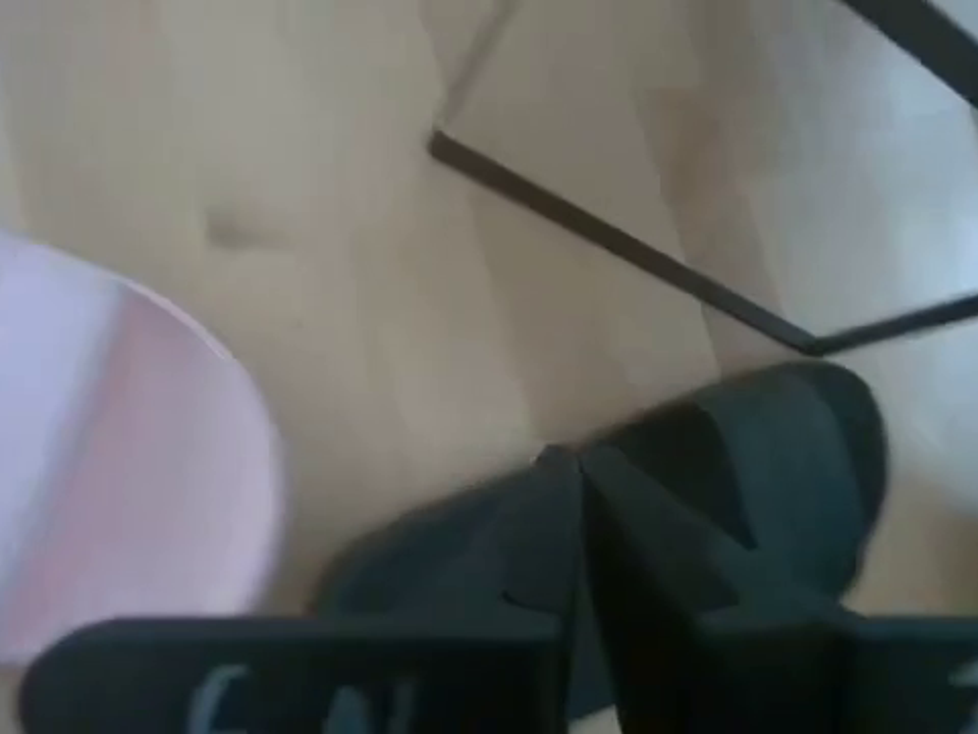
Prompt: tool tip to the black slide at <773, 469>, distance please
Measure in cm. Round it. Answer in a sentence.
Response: The separation between the fingertips and the black slide at <773, 469> measures 14 cm.

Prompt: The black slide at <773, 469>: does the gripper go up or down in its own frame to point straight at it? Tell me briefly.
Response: Go down.

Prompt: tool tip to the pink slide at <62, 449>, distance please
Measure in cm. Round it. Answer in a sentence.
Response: The separation between the fingertips and the pink slide at <62, 449> measures 12 cm.

